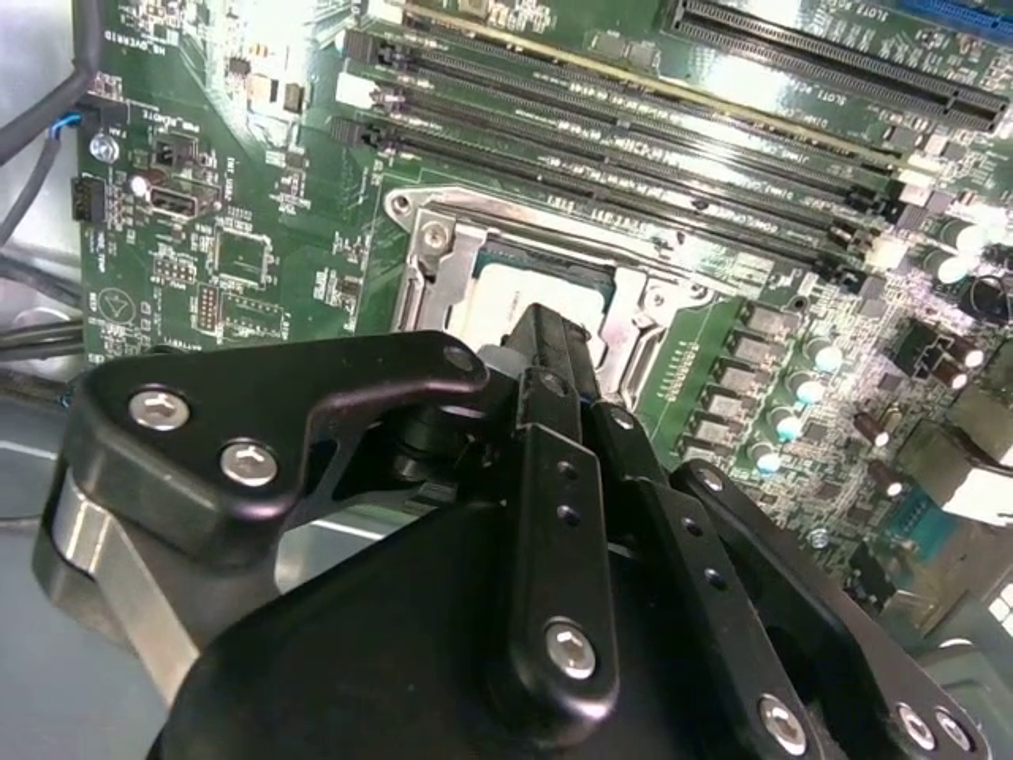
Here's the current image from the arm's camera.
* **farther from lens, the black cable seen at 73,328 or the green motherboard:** the black cable
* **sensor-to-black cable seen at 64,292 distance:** 21.9 centimetres
